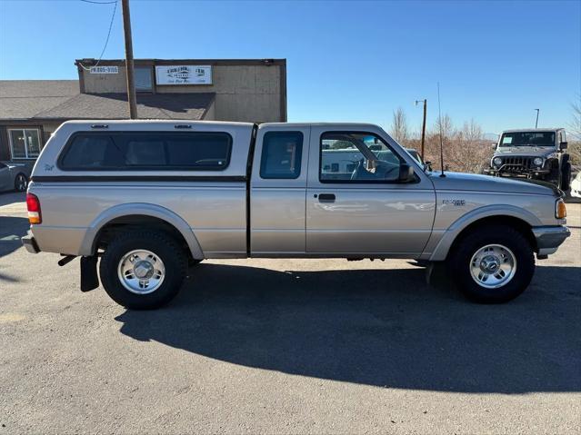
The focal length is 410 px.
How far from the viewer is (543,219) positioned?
4390mm

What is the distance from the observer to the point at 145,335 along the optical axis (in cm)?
383

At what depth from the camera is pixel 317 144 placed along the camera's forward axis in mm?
4325

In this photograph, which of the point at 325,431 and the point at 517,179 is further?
the point at 517,179

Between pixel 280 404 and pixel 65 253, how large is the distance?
116 inches

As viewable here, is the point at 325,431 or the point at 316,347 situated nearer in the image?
the point at 325,431

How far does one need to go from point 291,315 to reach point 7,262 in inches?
192

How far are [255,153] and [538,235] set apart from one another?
10.3 ft

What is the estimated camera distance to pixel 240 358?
340cm

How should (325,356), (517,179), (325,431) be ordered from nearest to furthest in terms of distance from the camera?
(325,431) < (325,356) < (517,179)

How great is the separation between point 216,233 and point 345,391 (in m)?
2.12

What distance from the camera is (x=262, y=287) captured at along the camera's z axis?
5.12 meters

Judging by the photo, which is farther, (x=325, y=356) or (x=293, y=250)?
(x=293, y=250)

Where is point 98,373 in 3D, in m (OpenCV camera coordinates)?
(-1.49, 1.22, 3.17)

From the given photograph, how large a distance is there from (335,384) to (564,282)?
12.6ft

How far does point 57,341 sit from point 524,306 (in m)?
4.71

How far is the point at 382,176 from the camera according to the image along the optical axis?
4357 millimetres

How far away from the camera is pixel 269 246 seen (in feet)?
14.4

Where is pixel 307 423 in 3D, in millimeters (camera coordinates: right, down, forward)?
(109, 1304, 2576)

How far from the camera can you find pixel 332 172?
433 centimetres

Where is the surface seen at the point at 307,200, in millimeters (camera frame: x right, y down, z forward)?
(180, -180, 4238)

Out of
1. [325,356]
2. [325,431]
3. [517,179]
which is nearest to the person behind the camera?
[325,431]

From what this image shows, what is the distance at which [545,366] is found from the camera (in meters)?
3.22
